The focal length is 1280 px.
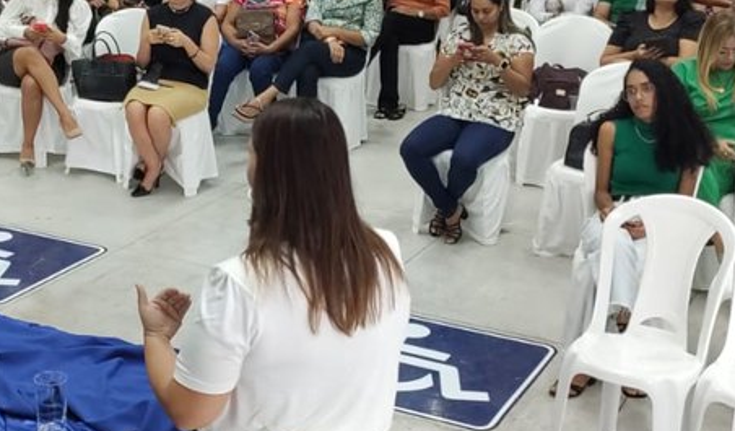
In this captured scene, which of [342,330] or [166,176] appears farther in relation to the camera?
[166,176]

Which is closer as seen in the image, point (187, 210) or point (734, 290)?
point (734, 290)

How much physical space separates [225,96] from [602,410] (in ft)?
12.9

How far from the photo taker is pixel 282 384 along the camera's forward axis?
222 centimetres

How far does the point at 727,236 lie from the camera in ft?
13.2

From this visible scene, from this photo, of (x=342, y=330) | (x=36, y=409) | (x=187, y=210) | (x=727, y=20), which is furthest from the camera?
(x=187, y=210)

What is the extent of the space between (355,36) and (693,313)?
2.67 m

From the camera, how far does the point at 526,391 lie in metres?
4.72

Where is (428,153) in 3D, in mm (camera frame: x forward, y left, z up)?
(6119, -278, 293)

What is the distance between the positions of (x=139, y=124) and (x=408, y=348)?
2.30 m

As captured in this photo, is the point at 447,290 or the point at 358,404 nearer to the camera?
the point at 358,404

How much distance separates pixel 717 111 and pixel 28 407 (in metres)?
3.56

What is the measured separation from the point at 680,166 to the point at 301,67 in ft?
9.54

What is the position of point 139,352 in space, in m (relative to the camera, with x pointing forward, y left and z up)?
(3.10, 0.56, -0.33)

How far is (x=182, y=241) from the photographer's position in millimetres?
6021

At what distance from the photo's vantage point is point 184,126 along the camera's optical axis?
6.66 meters

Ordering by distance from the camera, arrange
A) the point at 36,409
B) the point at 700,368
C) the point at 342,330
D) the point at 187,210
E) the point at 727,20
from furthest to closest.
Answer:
1. the point at 187,210
2. the point at 727,20
3. the point at 700,368
4. the point at 36,409
5. the point at 342,330

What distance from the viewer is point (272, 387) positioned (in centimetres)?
222

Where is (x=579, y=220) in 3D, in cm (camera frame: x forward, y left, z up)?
(599, -94, -2)

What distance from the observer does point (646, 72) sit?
15.9 ft

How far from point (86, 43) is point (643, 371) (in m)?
4.44

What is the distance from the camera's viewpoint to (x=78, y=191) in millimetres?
6675

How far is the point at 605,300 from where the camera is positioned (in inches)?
164
